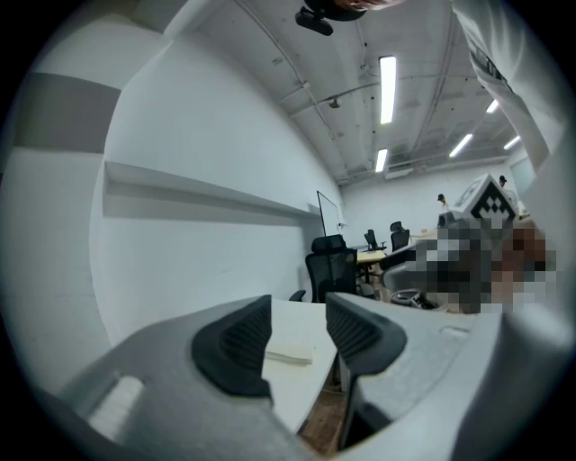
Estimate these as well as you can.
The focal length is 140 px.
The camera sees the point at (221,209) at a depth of 2.5 ft.
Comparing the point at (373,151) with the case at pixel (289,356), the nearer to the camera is the case at pixel (289,356).
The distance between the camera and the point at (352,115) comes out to 6.1 ft.
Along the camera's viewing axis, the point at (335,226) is 6.3 ft out.
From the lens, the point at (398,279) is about 0.4 ft away.
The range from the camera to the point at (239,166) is 2.4 ft.
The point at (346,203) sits 14.2 ft from the camera.
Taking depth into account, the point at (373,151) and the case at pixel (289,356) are 13.5 ft apart.
